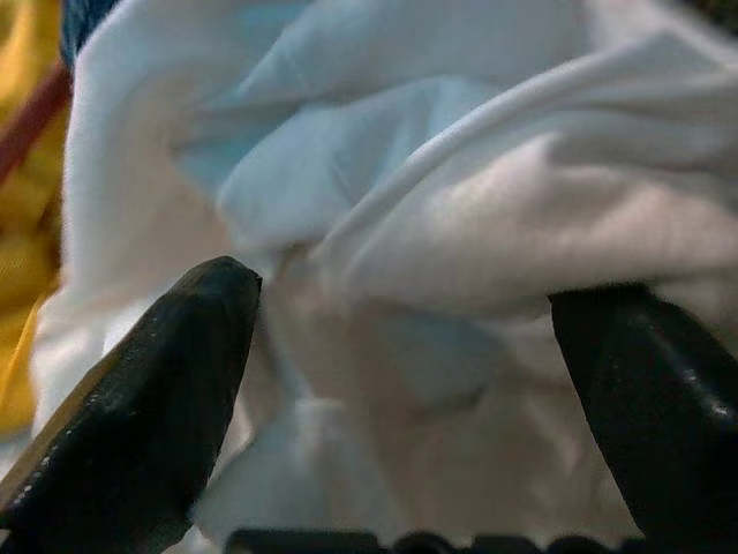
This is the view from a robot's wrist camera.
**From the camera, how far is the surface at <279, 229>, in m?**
0.098 m

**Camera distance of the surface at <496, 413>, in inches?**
4.3 in

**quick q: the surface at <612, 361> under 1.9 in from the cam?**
no

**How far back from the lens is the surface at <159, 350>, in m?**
0.065 m

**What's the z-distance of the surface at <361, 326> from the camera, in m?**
0.098 m

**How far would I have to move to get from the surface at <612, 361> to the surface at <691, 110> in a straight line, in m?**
0.046 m

